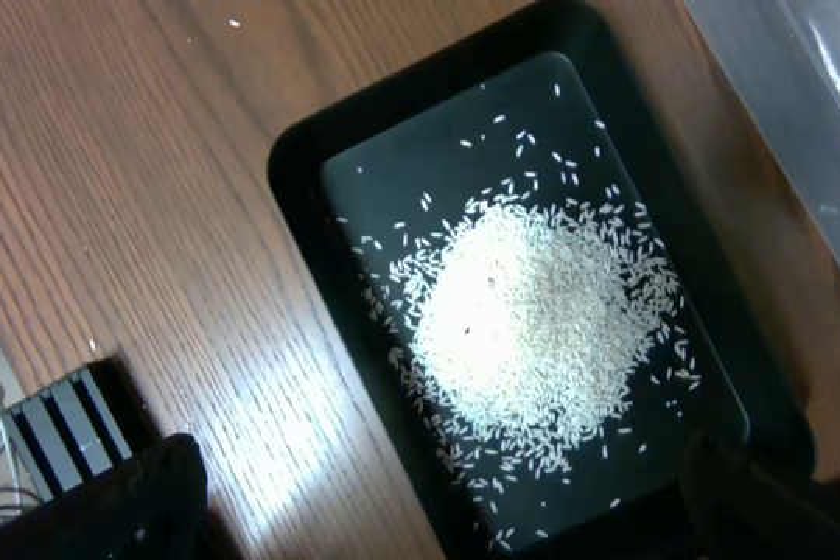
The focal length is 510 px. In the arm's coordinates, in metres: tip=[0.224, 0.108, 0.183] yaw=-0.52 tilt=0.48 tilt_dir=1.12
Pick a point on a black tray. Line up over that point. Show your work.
Black tray: at (371, 154)
Going straight down, the gripper lands at: (449, 348)
Offset right in the image: about -0.045 m
Offset up in the image: about 0.109 m
Image right, in the arm's axes = (cos(yaw), sin(yaw)) = (cos(-0.52), sin(-0.52)) = (0.868, -0.497)
Image up, in the arm's axes = (-sin(yaw), cos(yaw)) = (0.497, 0.868)
Move = offset right * image right + offset up * image up = -0.045 * (0.868, -0.497) + 0.109 * (0.497, 0.868) = (0.015, 0.117) m
New position = tip + move = (0.224, 0.108) + (0.015, 0.117) = (0.239, 0.225) m
Distance to move = sqrt(0.015^2 + 0.117^2) = 0.118 m
Already lined up (within 0.02 m)? 0.118 >= 0.02, so no
